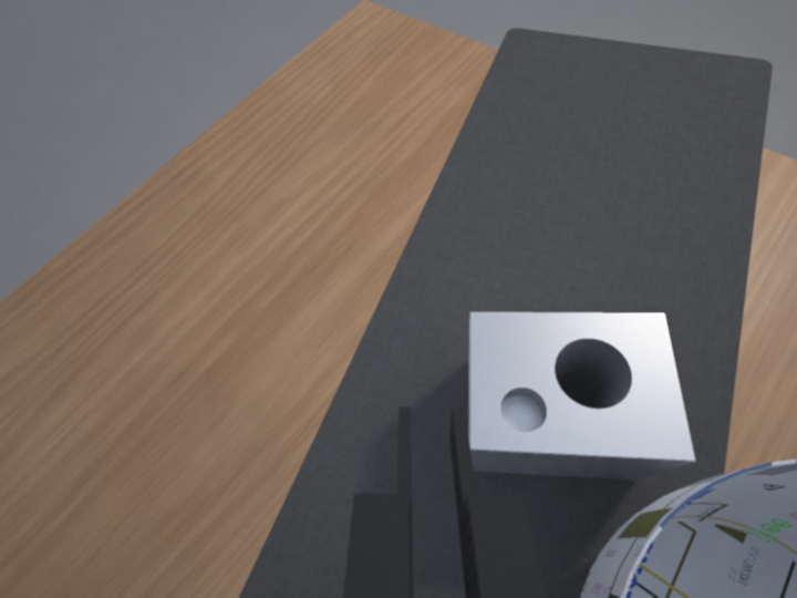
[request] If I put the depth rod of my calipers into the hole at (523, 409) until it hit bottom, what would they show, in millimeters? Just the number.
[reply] 15
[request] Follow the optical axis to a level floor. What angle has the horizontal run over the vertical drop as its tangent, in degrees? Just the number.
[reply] 28
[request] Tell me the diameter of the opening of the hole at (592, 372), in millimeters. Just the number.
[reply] 36
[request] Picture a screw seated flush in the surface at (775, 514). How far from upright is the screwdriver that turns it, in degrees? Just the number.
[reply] 76
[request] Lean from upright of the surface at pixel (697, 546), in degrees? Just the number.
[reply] 90
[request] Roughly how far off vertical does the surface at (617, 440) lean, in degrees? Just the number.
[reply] 90
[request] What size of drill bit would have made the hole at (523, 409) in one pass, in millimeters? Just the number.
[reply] 22
